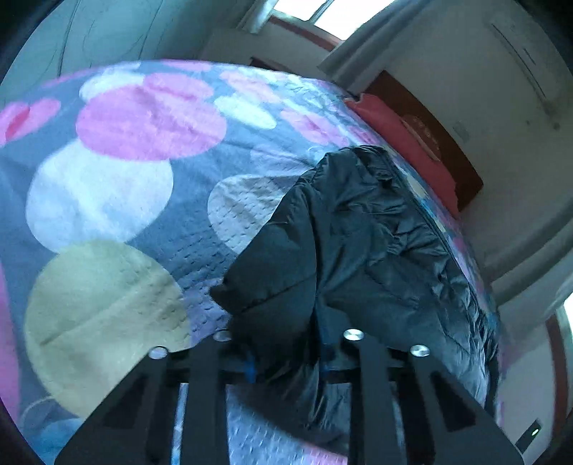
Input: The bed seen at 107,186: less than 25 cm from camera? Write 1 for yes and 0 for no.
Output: 1
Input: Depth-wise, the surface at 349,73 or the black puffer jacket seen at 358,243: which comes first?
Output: The black puffer jacket seen at 358,243.
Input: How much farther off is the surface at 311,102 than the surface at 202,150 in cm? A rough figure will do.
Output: Around 39 cm.
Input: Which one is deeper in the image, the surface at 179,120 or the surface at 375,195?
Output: The surface at 375,195.
